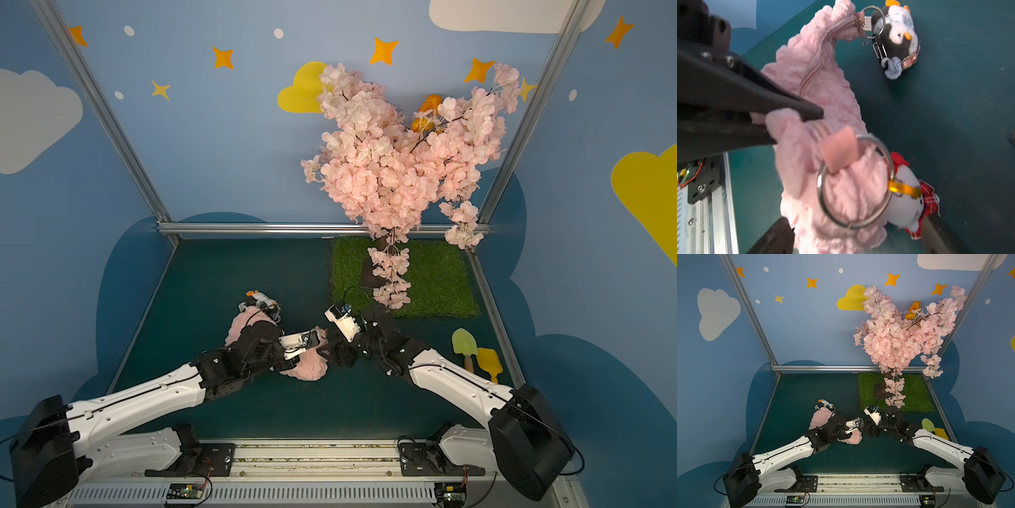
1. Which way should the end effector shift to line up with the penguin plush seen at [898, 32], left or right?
Right
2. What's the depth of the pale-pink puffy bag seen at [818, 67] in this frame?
0.184m
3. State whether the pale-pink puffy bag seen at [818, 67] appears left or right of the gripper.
Left
